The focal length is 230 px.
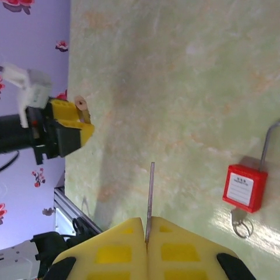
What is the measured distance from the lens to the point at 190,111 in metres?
0.33

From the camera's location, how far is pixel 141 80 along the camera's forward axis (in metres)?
0.42

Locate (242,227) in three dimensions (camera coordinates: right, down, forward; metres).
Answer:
(0.126, 0.107, 0.274)

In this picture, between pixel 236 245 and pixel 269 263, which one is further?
pixel 236 245

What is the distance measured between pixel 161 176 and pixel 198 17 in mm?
250

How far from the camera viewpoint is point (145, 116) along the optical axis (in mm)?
414

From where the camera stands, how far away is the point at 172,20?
14.02 inches

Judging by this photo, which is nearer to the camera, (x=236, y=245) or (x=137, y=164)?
(x=236, y=245)

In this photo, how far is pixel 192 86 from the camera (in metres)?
0.33

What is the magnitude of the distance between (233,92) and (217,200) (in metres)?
0.14

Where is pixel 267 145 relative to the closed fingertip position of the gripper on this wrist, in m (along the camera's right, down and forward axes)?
(0.139, -0.030, 0.157)

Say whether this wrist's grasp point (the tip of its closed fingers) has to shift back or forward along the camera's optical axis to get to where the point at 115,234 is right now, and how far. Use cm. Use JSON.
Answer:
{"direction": "back", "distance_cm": 1.7}

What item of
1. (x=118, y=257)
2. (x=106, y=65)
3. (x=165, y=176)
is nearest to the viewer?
(x=118, y=257)

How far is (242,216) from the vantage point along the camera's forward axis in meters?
0.27

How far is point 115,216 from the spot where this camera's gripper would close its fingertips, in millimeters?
438

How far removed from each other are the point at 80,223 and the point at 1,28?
1.992 ft

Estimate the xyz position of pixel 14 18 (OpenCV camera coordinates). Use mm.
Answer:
(-375, -361, 674)

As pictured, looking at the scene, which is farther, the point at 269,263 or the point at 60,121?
the point at 60,121

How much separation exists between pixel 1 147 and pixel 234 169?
0.31 m

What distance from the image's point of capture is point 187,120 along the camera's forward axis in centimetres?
33.9

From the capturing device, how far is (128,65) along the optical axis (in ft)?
1.48

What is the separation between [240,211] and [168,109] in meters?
0.18

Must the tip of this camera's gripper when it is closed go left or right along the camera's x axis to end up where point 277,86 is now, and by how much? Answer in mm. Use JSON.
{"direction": "right", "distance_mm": 145}

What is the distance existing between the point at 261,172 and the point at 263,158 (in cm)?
1.6

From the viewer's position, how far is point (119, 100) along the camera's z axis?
0.48 meters

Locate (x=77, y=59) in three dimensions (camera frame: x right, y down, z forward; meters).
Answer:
(-0.177, -0.228, 0.642)

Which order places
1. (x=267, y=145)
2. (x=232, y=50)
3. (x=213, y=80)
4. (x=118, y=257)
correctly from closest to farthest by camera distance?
(x=118, y=257) → (x=267, y=145) → (x=232, y=50) → (x=213, y=80)
